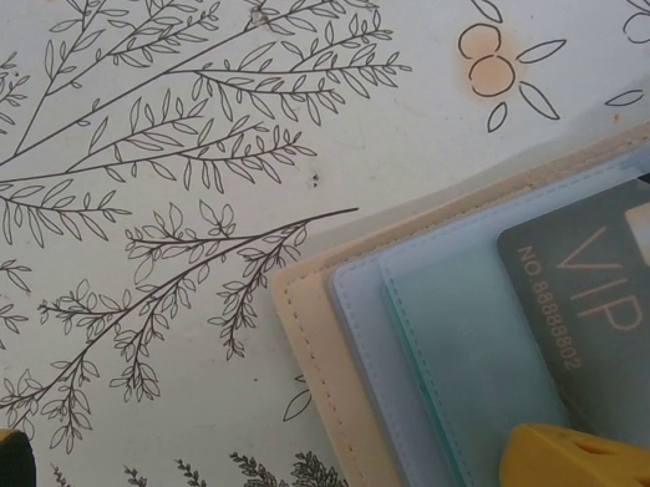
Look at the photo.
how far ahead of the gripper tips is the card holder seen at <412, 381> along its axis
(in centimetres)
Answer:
1.4 cm
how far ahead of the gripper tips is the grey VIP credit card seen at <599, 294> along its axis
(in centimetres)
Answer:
1.1 cm
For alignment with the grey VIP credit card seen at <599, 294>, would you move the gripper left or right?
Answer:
Right
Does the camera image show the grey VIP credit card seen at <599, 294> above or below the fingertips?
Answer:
Above
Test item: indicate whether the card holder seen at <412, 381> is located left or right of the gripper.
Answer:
Right
